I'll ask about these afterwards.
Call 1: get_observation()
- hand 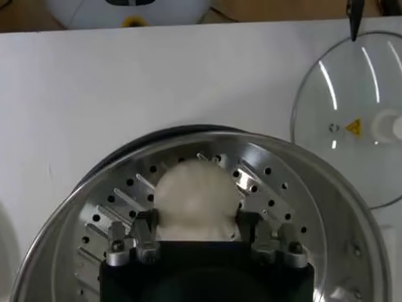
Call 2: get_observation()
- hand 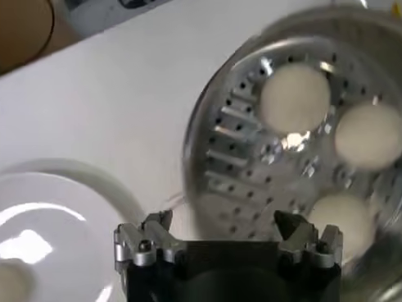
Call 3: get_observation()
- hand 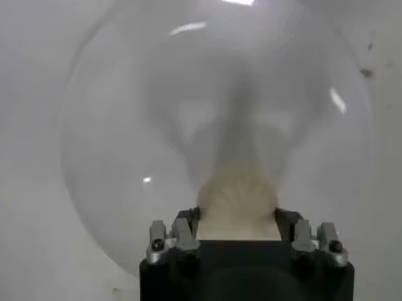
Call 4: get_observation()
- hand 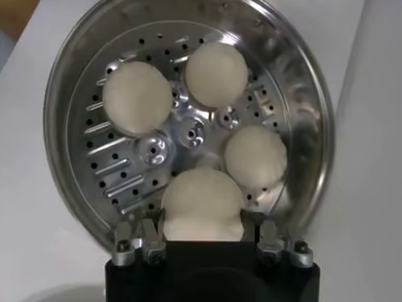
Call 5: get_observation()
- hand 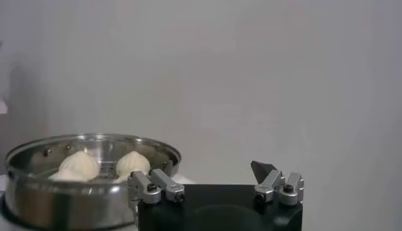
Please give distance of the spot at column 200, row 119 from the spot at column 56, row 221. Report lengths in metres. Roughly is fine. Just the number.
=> 0.39
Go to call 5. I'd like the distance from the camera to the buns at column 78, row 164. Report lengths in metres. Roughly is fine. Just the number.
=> 0.42
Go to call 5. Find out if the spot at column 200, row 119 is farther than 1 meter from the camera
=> no
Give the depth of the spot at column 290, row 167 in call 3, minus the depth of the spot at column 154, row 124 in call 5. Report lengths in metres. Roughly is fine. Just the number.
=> -0.34
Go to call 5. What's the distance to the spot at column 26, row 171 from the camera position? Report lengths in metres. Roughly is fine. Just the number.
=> 0.39
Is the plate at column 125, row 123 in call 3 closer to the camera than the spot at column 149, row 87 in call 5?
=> yes
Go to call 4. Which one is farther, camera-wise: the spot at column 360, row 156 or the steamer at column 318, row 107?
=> spot at column 360, row 156
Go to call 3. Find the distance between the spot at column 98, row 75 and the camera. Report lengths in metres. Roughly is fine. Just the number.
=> 0.26
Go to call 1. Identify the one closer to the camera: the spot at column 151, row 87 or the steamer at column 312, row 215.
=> steamer at column 312, row 215
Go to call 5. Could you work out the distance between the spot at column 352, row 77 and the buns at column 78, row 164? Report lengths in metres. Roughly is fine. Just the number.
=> 0.64
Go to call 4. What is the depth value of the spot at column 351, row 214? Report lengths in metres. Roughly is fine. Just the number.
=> 0.53
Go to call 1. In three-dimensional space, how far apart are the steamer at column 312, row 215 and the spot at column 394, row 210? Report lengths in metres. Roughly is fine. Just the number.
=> 0.32
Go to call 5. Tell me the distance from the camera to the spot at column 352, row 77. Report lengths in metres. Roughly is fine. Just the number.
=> 0.48
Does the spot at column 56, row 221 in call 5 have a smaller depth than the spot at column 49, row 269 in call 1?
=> no
